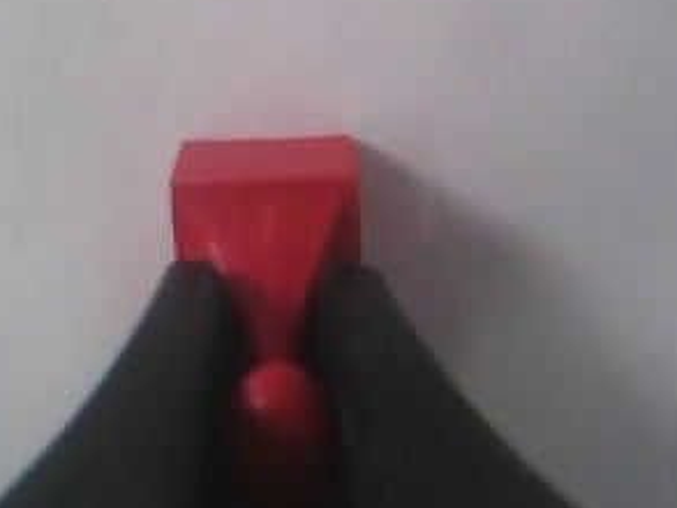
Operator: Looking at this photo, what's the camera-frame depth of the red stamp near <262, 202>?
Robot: ~11.8 centimeters
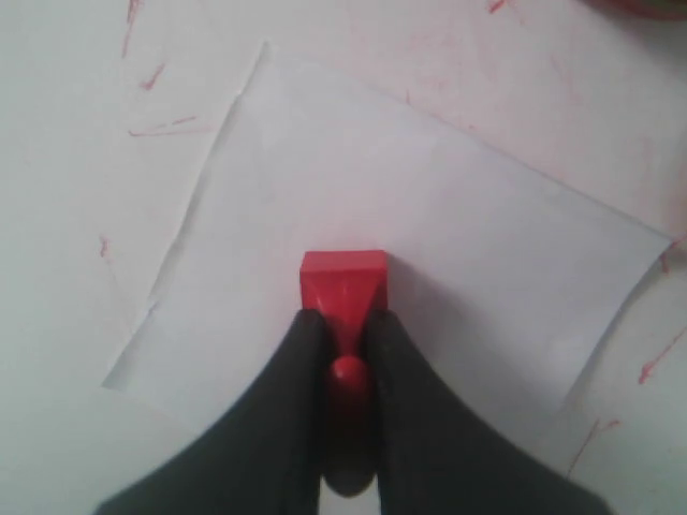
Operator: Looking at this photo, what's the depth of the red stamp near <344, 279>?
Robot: ~11.7 centimeters
